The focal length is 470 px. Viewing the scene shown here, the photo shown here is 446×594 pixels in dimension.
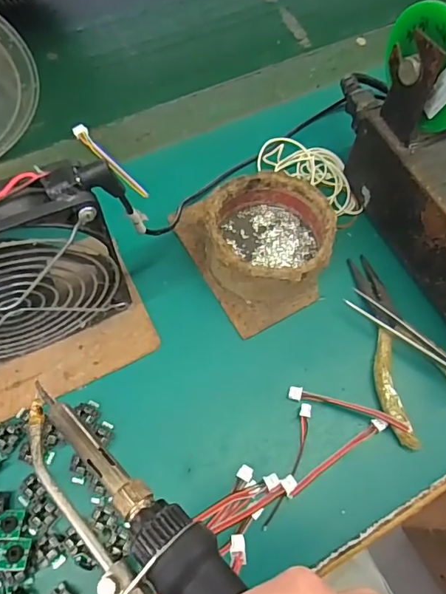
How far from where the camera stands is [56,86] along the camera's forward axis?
16.26 inches

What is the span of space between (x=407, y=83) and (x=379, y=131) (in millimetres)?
38

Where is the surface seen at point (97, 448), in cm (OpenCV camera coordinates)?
(-4.4, 5.4, 16.8)

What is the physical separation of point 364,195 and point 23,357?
0.261 m

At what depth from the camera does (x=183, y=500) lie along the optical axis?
26.9 centimetres

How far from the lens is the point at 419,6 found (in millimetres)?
260

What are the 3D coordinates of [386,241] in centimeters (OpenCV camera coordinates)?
(12.0, -4.0, 34.3)

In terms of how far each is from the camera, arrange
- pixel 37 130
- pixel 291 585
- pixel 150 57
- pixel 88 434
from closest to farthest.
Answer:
pixel 291 585 → pixel 88 434 → pixel 37 130 → pixel 150 57

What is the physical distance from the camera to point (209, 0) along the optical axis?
465 millimetres

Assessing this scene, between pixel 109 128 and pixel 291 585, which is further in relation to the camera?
pixel 109 128

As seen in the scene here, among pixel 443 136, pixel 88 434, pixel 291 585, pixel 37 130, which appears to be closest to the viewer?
pixel 291 585

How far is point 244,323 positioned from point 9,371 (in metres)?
0.151

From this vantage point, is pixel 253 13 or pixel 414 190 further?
pixel 253 13

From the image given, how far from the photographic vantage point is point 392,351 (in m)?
0.309

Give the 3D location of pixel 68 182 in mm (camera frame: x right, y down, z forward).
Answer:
(-66, -49, 206)

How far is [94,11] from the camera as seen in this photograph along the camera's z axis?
45.0 centimetres

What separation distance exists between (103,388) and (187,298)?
80 mm

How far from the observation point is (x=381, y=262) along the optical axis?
0.340 m

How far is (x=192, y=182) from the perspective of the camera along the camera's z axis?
364 mm

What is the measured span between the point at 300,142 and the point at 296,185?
0.261 feet

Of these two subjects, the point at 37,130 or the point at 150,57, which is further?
the point at 150,57

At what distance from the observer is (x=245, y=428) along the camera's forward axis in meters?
0.289

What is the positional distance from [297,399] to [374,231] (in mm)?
144
